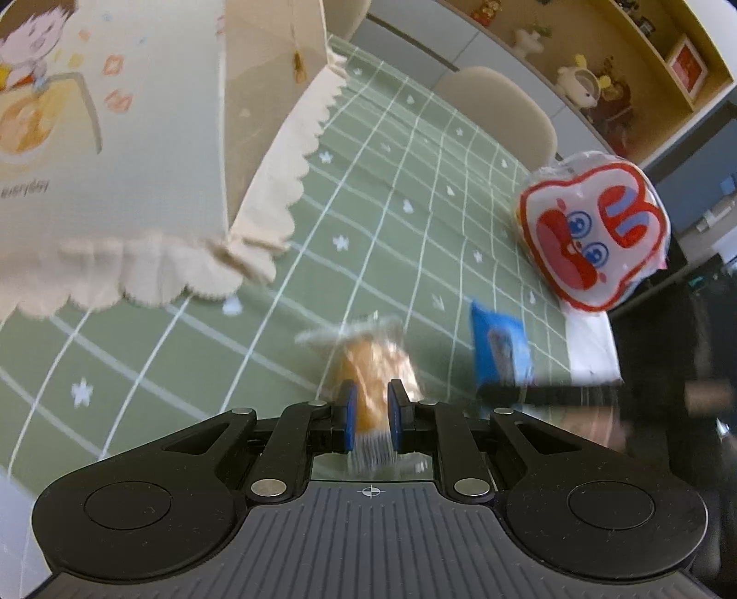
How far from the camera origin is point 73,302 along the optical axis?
14.7cm

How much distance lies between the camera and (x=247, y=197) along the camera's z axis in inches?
9.40

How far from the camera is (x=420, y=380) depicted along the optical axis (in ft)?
0.832

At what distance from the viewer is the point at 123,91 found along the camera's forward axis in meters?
0.121

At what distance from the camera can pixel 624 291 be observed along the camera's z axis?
0.387 m

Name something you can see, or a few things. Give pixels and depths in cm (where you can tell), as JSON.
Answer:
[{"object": "wrapped orange bread roll", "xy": [376, 364]}, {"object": "green grid tablecloth", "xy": [392, 221], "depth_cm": 32.5}, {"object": "chair", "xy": [498, 111], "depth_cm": 80.3}, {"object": "cream paper bag", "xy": [115, 152], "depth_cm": 13.7}]

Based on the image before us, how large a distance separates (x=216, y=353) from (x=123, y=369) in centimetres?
5.8

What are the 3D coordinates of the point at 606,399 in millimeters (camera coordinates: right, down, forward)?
(127, 51, 147)

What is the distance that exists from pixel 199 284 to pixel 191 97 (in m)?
0.114

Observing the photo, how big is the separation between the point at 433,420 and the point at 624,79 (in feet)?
5.684

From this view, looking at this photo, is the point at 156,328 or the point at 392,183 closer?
the point at 156,328

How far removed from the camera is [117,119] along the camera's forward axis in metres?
0.128

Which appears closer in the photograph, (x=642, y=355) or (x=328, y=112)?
(x=328, y=112)

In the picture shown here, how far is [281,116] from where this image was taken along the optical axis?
0.965ft

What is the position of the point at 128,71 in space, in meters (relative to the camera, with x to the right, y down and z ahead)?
(-0.128, -0.123, 0.116)

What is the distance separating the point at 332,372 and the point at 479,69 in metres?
0.954

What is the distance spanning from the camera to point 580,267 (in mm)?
398
